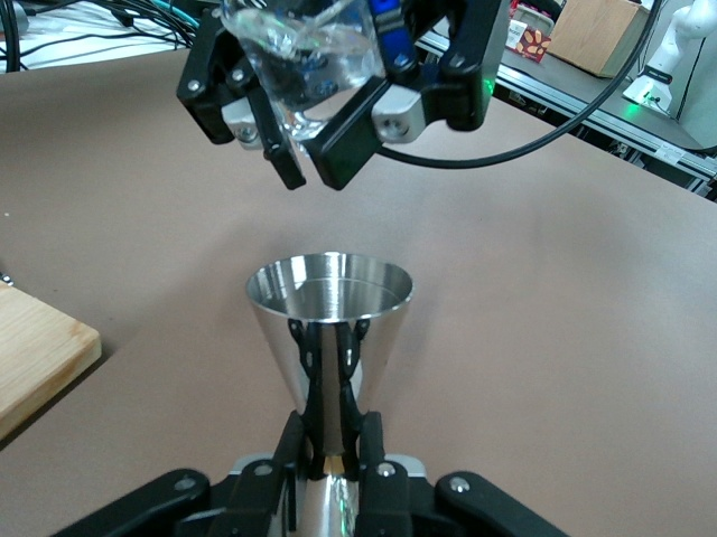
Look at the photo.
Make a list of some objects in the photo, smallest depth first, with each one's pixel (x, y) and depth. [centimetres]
- light wooden board: [43, 349]; 20.3 cm
- red patterned box: [531, 43]; 196.8 cm

